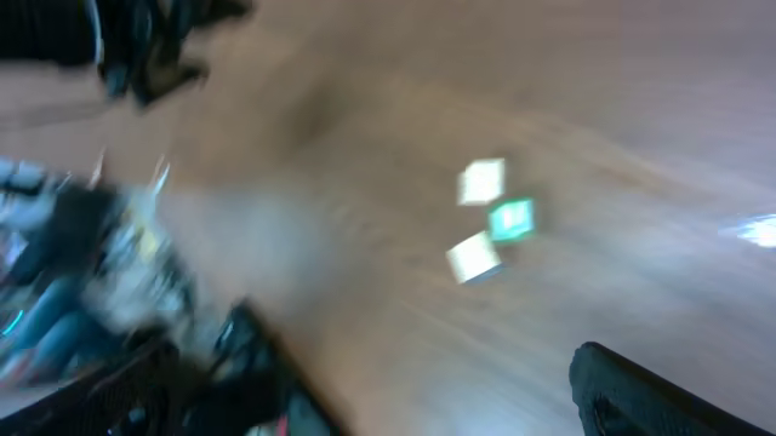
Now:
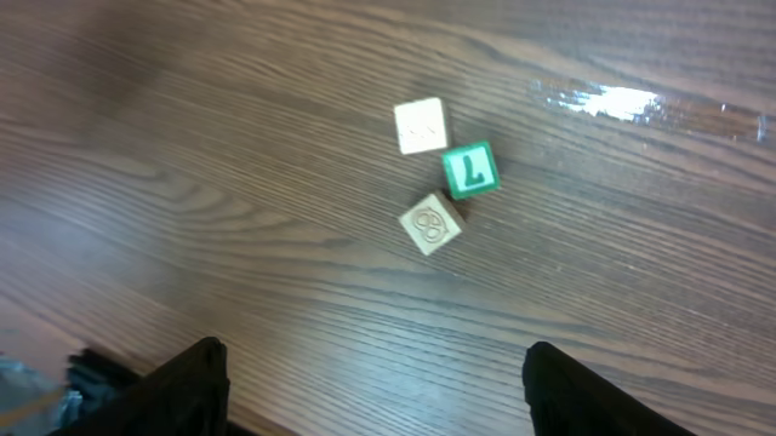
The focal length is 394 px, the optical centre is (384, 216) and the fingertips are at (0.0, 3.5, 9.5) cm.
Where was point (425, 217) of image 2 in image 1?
[470, 249]
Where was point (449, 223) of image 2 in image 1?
[485, 257]
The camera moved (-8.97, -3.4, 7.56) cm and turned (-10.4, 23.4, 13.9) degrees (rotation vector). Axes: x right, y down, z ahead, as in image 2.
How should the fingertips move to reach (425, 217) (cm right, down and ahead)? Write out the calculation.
In image 1: (470, 249)
Lens distortion: small
With the camera's turn undone = (470, 249) rotated by (10.4, -23.4, -13.9) degrees = (305, 175)
Shift in x = 305 - 425 = -120 px
Pixels from centre = 305 - 384 = -79 px
Depth = (focal length * move right - pixels from centre * move ahead) / shift = (394 * (-8.97) - (-79) * 7.56) / (-120) = (-3534.18 - (-597.24)) / (-120) = -2936.94 / (-120) = 24.5 cm
Right of the camera = (x - centre x) * depth / focal length = (425 - 384) * 24.5 / 394 = 2.5 cm
Down from the camera = (y - centre y) * depth / focal length = (217 - 216) * 24.5 / 394 = 0.1 cm
Offset = (right, down, depth) - fingertips = (2.5, 0.1, 24.5) - (0.0, 3.5, 9.5) = (2.5, -3.4, 15.0) cm
Would closing now pinch that exact spot? no
